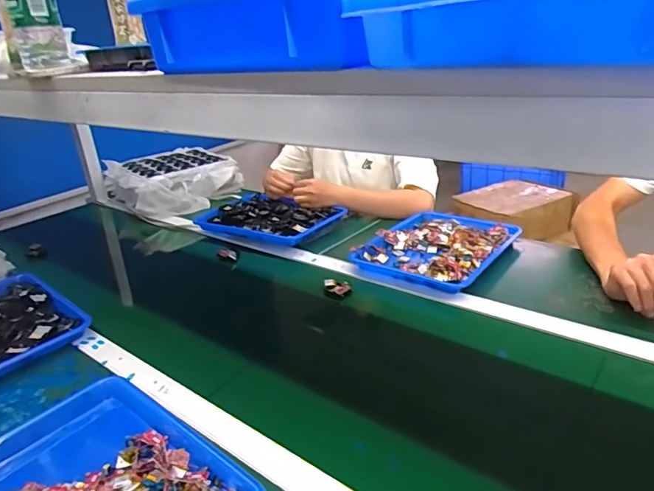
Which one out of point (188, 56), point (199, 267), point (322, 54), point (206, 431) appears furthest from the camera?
point (199, 267)

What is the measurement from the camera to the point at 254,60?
452 millimetres

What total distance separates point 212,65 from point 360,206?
0.758 metres

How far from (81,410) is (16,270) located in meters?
0.535

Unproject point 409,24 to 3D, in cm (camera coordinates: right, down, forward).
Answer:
(4.6, -12.4, 27.1)

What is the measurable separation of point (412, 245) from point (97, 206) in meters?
0.963

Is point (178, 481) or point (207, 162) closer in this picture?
point (178, 481)

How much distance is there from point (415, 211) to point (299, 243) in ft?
0.954

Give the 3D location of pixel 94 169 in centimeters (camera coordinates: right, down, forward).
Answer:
(-70.8, -23.0, 144.5)

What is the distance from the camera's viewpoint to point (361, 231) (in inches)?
44.71

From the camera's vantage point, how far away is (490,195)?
8.050 ft

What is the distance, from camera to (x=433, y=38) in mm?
270

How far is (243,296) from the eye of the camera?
211.9 centimetres

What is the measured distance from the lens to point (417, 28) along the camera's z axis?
270 millimetres

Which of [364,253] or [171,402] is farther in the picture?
[364,253]

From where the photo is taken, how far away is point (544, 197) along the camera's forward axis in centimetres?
235.1

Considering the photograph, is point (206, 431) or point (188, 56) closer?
point (188, 56)

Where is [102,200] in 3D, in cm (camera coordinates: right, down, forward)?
(-68.1, -13.7, 143.6)

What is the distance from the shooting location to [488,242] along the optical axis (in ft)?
3.137

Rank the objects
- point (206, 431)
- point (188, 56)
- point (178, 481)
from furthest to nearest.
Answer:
1. point (206, 431)
2. point (178, 481)
3. point (188, 56)

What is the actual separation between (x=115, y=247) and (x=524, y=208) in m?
1.747

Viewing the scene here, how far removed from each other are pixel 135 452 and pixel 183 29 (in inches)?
18.05

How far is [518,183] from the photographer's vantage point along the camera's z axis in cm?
259.7
